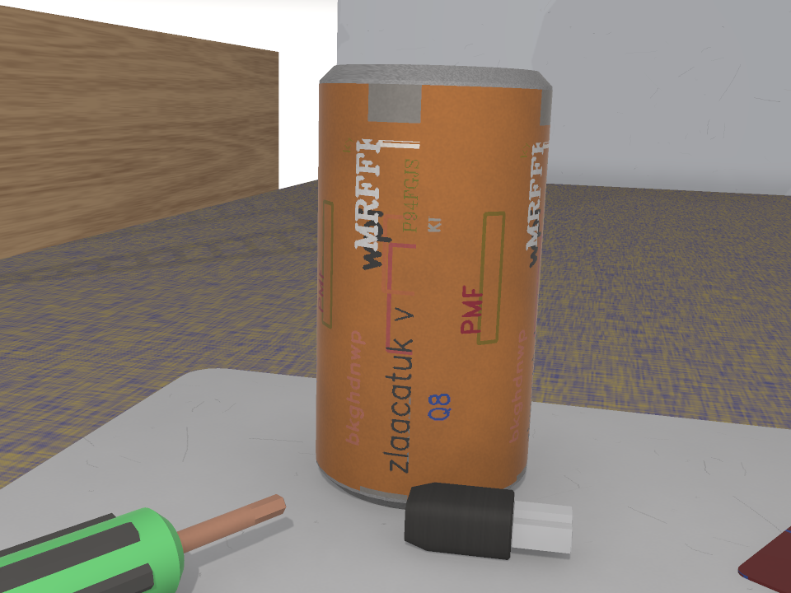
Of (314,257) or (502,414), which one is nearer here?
(502,414)

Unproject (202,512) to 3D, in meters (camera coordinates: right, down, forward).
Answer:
(-0.054, 0.060, 0.238)

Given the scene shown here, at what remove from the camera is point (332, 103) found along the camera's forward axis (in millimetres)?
228

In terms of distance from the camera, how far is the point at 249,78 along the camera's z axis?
1.246 meters

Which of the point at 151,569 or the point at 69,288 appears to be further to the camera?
the point at 69,288

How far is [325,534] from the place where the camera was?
228 millimetres

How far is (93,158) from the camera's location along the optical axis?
0.881m

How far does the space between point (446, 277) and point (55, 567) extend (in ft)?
0.372

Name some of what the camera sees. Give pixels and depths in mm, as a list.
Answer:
- can (428, 274): 223 mm

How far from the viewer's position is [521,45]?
1.242 metres

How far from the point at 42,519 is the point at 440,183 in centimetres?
14.0

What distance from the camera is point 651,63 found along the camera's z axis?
1.206m

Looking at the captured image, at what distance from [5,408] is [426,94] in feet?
0.661

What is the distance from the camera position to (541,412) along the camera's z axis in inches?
12.73

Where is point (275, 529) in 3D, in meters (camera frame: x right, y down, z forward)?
(-0.032, 0.062, 0.230)

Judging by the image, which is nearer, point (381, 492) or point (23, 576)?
point (23, 576)

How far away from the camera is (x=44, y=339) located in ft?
1.313

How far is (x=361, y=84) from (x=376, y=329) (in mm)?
64
